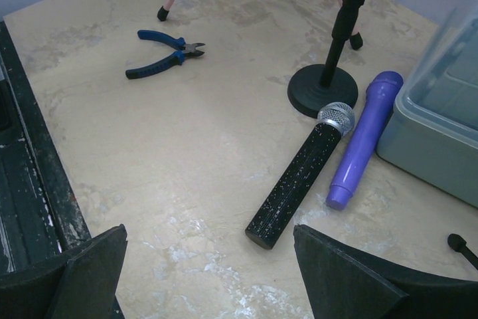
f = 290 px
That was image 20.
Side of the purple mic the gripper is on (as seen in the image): left
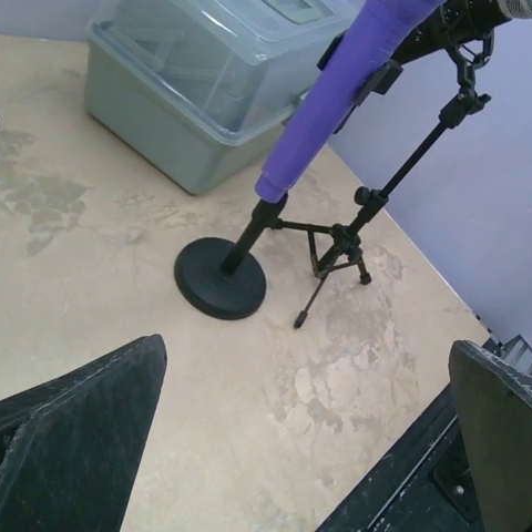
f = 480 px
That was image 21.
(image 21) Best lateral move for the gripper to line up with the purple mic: right.
